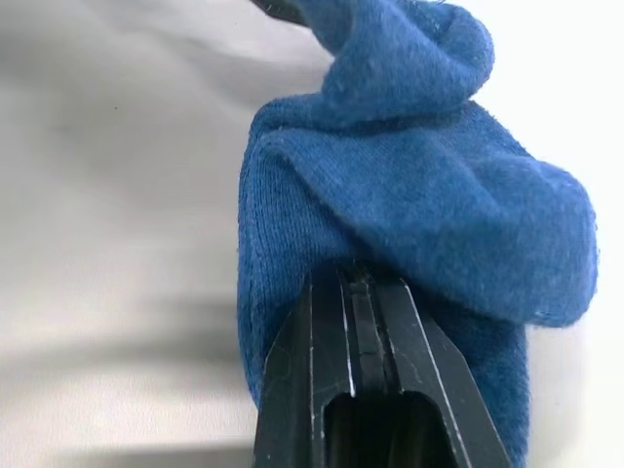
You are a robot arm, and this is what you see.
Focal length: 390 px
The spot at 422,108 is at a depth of 87 mm.
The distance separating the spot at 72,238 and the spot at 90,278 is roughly 13 mm.
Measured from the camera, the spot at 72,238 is 100 mm away.
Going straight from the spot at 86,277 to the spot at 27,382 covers 26 mm.
